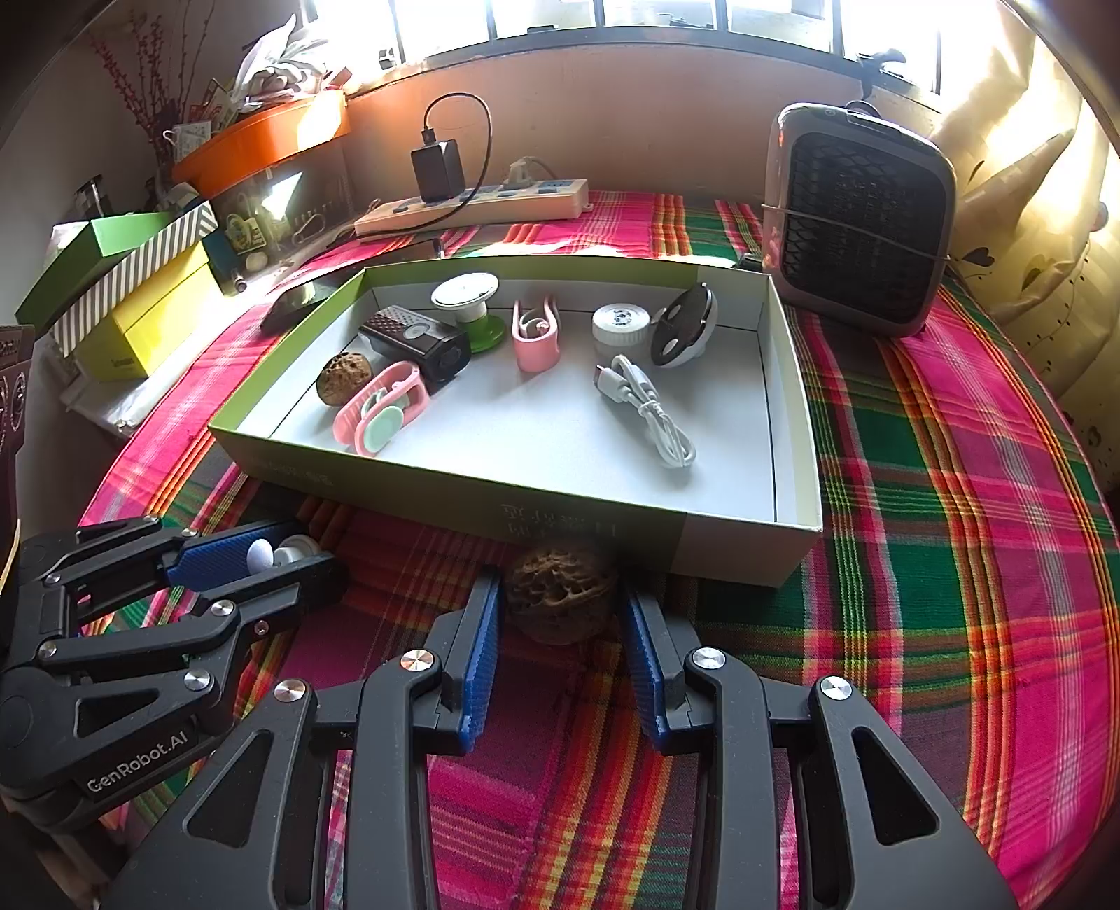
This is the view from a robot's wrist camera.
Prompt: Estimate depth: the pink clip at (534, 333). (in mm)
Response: Approximately 199 millimeters.

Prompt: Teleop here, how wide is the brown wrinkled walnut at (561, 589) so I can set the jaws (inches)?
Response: Maybe 1.1 inches.

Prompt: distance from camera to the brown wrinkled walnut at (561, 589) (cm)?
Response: I'd say 10.3 centimeters.

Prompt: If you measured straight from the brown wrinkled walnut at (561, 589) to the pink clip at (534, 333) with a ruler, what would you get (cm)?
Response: Roughly 13.5 centimeters in a straight line.

